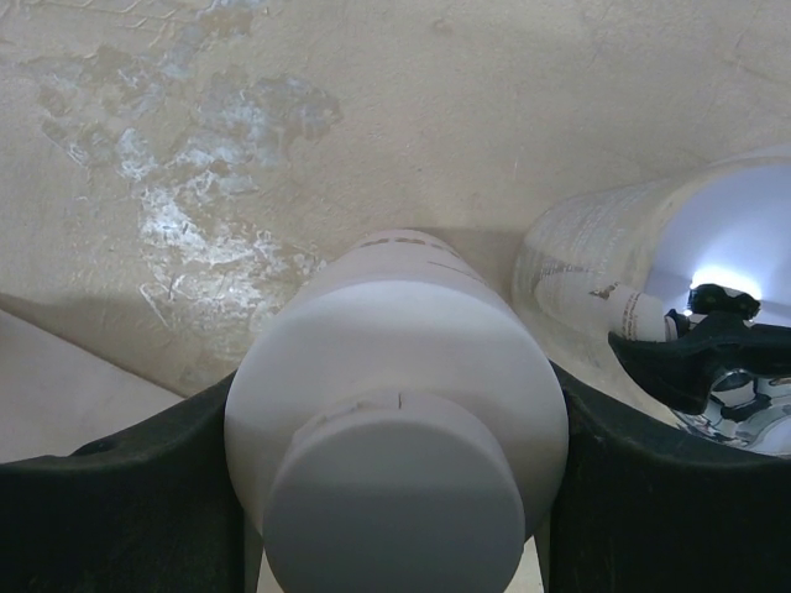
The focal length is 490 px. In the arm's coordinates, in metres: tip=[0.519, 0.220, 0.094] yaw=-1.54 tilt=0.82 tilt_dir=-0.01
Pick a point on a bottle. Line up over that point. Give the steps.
Bottle: at (397, 425)
Going straight down, the gripper lands at: (399, 354)
Error right in the picture ≈ -0.003 m
Error up in the picture ≈ 0.004 m
Picture right, in the arm's axes = (cos(yaw), sin(yaw)) = (cos(-1.54), sin(-1.54)) = (0.031, -1.000)
Picture up, in the arm's axes = (-sin(yaw), cos(yaw)) = (1.000, 0.031)
Move = error right × picture right + error up × picture up = -0.003 × (0.031, -1.000) + 0.004 × (1.000, 0.031) = (0.004, 0.003) m
Target = tip + move = (0.519, 0.220) + (0.004, 0.003) = (0.523, 0.223) m
Length of the move = √(0.004² + 0.003²) = 0.005 m
Lined up before the move (within 0.02 m)? 0.005 < 0.02, so yes
